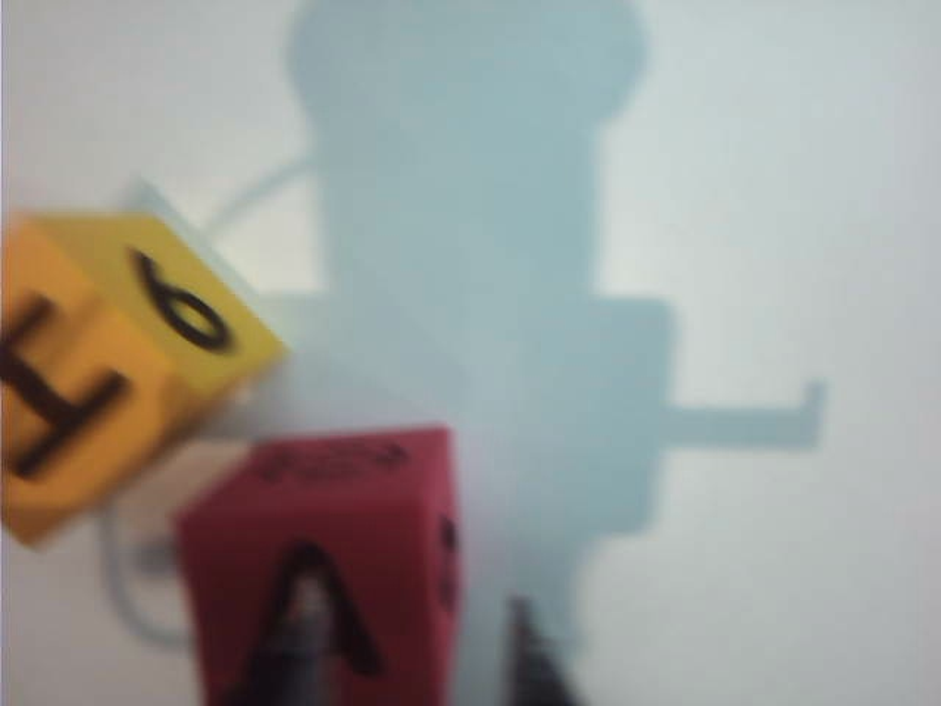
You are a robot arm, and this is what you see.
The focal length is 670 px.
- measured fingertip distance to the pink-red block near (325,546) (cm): 4
